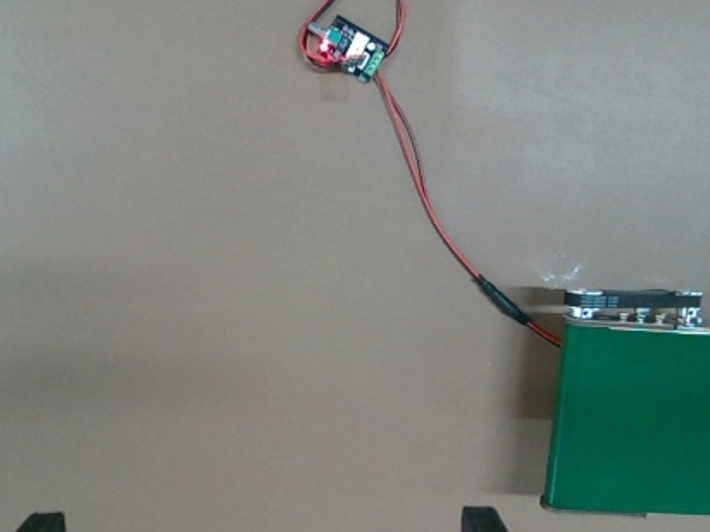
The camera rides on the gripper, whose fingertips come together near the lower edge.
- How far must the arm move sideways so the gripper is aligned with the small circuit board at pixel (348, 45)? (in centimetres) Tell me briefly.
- Best guess: 4.0 centimeters to the right.
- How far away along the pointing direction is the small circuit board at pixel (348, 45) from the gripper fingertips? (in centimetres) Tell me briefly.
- About 38.8 centimeters, forward only.
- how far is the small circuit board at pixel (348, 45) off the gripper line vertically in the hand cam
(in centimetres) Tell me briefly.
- 21.0 centimeters up relative to the gripper axis.
